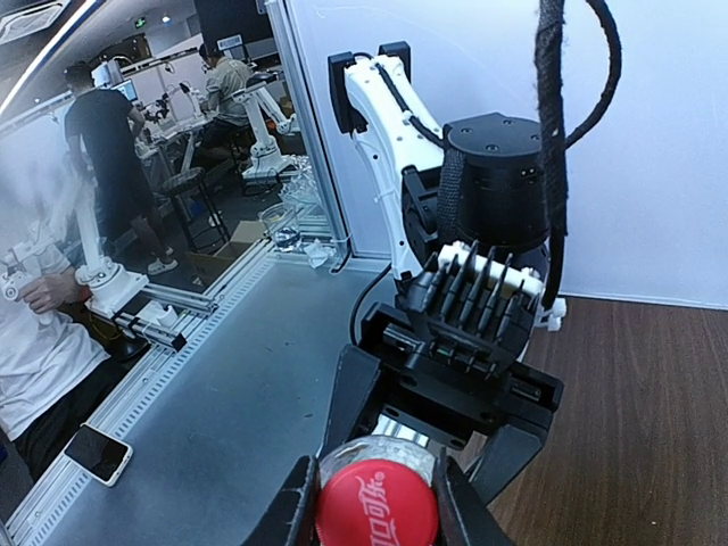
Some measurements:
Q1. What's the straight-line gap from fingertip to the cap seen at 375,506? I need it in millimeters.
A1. 16 mm

